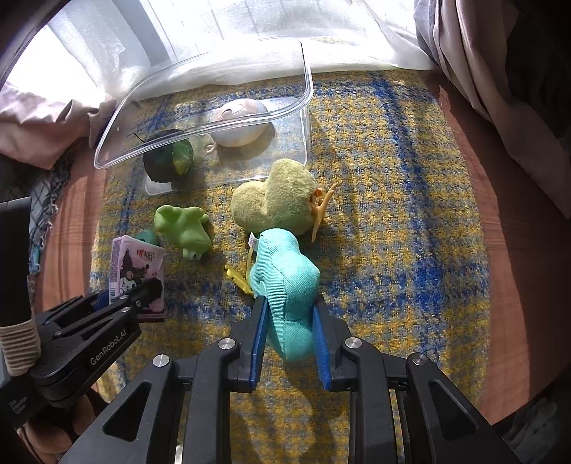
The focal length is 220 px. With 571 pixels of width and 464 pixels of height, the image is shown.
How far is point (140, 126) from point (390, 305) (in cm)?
35.3

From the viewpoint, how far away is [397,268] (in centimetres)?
17.5

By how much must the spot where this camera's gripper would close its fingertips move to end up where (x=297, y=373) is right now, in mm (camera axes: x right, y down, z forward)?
(8, 78, 40)

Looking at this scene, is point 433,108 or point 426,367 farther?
point 433,108

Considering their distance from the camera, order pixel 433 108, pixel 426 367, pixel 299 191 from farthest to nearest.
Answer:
pixel 433 108
pixel 299 191
pixel 426 367

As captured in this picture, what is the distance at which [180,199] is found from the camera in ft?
0.666

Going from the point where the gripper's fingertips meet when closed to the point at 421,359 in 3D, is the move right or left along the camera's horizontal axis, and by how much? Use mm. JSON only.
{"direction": "right", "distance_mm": 48}

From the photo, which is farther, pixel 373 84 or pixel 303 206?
pixel 373 84

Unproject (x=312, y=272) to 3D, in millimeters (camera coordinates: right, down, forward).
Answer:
(12, 14, 104)

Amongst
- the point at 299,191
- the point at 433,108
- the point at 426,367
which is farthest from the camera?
the point at 433,108

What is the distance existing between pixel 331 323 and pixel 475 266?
0.643ft

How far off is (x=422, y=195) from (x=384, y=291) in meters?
0.104

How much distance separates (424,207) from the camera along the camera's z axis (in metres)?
0.184

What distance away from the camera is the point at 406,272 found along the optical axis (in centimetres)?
17.3

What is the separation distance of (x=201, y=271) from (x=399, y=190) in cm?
20.3

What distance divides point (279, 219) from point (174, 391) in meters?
0.119

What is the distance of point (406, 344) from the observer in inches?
6.27

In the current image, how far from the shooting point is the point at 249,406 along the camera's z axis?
162 mm

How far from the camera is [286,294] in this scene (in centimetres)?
9.9

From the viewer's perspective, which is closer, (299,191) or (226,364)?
(226,364)

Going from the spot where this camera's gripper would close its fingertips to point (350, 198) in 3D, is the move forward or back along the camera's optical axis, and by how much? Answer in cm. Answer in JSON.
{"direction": "forward", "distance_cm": 6.1}

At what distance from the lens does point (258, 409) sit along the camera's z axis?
0.161 meters

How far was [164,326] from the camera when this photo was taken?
18.0 centimetres

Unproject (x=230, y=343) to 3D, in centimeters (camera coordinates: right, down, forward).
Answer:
(-2.2, 3.8, 7.6)

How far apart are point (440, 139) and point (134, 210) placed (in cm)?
36.5

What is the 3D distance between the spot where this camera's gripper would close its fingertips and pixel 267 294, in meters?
0.025

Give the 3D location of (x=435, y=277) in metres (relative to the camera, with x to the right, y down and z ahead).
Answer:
(0.139, 0.031, 0.170)
